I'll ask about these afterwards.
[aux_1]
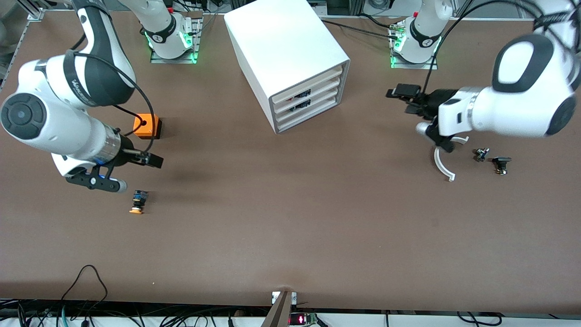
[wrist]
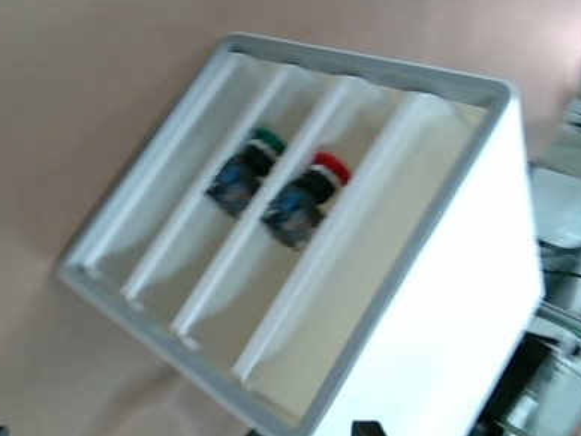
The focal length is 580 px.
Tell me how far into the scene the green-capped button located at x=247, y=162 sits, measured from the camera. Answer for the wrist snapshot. Close to 49.6 cm.
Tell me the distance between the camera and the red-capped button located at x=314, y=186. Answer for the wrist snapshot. About 46.8 cm from the camera.
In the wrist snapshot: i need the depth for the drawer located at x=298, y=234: Close to 46.2 cm.
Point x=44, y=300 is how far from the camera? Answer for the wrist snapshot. Approximately 51.4 cm.
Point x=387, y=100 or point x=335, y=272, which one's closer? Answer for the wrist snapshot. The nearer one is point x=335, y=272.
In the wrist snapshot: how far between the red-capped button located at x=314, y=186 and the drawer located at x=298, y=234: Around 4.0 cm.
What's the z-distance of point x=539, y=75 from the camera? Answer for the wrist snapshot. 123.5 cm from the camera.
